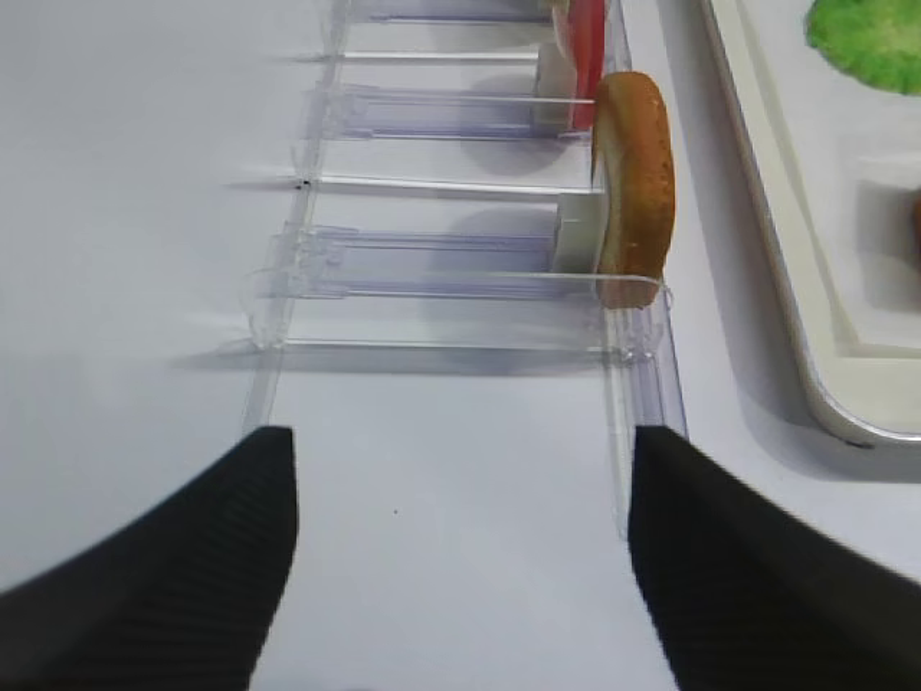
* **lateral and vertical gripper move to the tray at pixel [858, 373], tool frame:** Right: 17.0 cm and down: 6.5 cm.
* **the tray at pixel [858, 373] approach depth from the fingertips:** 16.9 cm.
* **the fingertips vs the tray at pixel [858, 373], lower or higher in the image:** Lower.
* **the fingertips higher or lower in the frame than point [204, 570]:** Higher.
